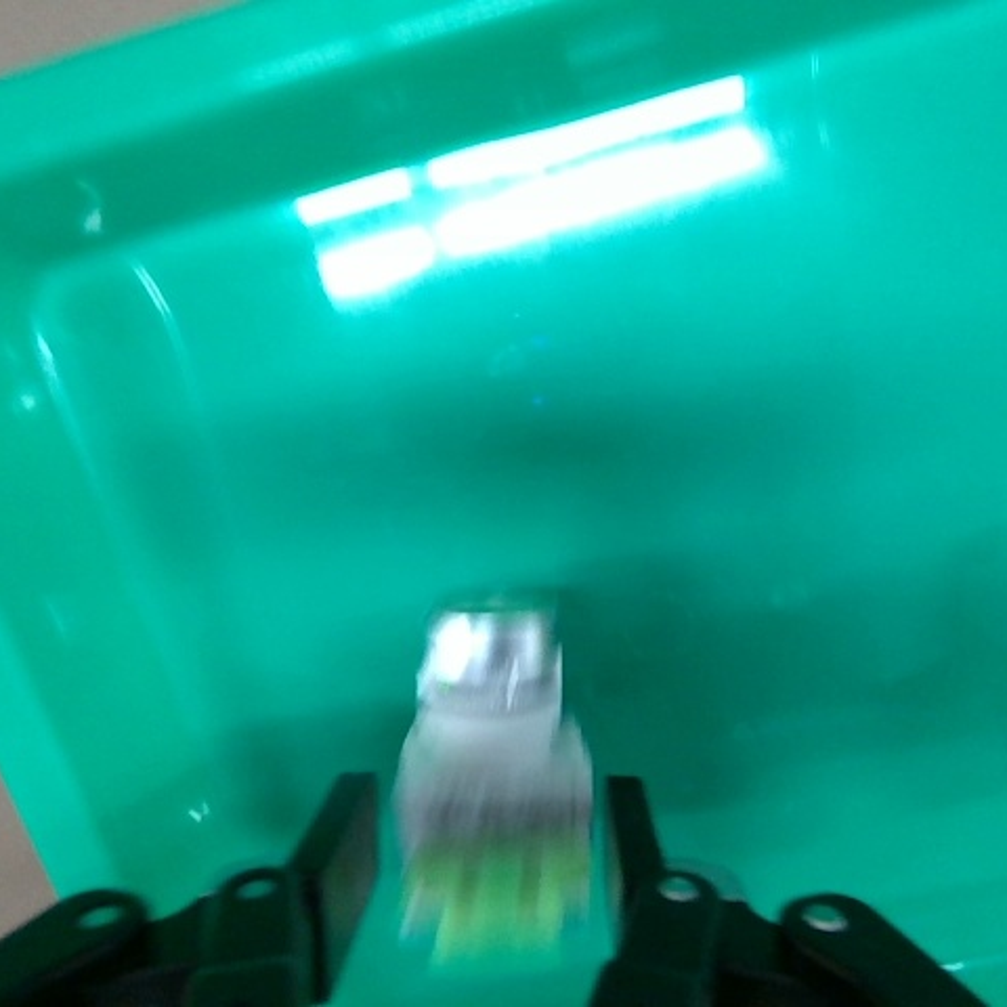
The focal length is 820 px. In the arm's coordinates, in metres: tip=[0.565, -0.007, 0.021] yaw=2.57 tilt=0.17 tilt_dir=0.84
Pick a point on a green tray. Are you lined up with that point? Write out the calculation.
Green tray: at (781, 361)
Where the gripper would land: (488, 820)
Offset right in the image ~ 0.062 m
Offset up in the image ~ 0.088 m
Image right, in the arm's axes = (cos(yaw), sin(yaw)) = (cos(2.57), sin(2.57)) = (-0.841, 0.541)
Image up, in the arm's axes = (-sin(yaw), cos(yaw)) = (-0.541, -0.841)
Move = offset right * image right + offset up * image up = 0.062 * (-0.841, 0.541) + 0.088 * (-0.541, -0.841) = (-0.100, -0.040) m
Goal = tip + move = (0.565, -0.007) + (-0.100, -0.040) = (0.465, -0.047) m
Length of the move = sqrt((-0.100)**2 + (-0.040)**2) = 0.108 m
Lined up (within 0.02 m)? 0.108 >= 0.02, so no
